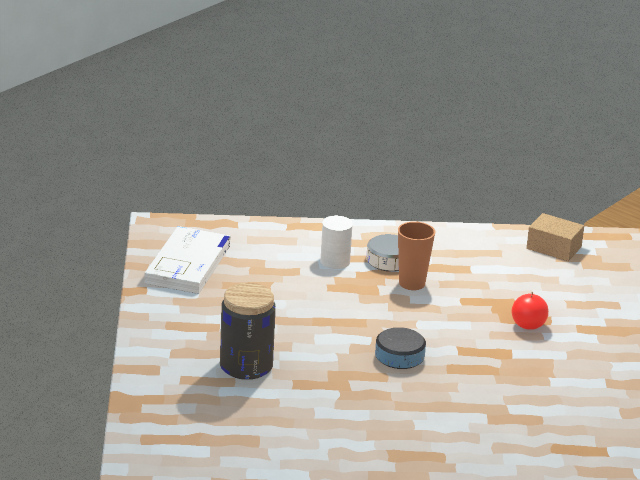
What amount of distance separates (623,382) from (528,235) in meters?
0.459

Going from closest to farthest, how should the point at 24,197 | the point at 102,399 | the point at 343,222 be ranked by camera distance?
the point at 343,222 < the point at 102,399 < the point at 24,197

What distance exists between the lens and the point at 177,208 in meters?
5.869

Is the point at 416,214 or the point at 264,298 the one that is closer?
the point at 264,298

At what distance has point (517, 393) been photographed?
342.5 cm

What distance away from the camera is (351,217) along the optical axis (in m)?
5.874

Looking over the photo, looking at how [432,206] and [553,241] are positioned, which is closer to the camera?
[553,241]

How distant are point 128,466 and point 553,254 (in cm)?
102.1

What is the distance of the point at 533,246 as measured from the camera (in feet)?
12.599

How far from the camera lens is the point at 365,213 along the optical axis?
589.9 cm

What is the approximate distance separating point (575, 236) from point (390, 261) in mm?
357

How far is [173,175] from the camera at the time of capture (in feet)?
19.821

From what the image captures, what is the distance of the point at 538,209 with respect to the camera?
235.10 inches

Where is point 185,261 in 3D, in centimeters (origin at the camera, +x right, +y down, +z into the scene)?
(-24.2, 3.9, 370.0)

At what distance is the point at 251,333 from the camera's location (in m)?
3.369

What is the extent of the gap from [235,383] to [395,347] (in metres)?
0.279

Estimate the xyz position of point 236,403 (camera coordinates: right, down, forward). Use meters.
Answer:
(-0.137, 0.267, 3.359)
